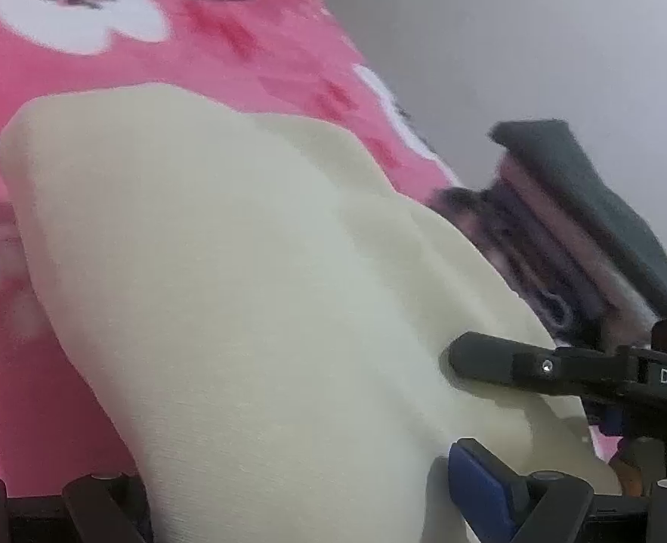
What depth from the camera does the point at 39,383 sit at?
0.574ft

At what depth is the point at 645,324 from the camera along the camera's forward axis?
0.442 meters

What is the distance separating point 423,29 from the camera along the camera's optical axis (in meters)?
1.648

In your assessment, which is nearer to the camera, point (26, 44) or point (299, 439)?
point (299, 439)

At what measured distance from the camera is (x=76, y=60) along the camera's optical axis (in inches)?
12.38

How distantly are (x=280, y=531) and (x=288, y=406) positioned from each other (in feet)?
0.099

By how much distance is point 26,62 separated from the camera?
0.277 meters

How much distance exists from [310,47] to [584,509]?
27.49 inches

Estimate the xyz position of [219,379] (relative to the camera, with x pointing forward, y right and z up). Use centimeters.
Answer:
(12.9, -2.7, -2.5)

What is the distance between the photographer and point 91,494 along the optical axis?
0.087m

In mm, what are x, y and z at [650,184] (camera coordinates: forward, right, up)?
(1254, 793, 230)

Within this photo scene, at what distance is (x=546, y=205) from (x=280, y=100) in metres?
0.265

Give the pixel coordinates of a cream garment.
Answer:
(214, 271)

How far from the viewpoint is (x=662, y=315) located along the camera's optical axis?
43.9cm

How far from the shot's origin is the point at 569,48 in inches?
54.45

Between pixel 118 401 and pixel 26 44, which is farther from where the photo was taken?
pixel 26 44

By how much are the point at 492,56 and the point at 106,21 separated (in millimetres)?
1376

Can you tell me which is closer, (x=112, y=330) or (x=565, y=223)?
(x=112, y=330)
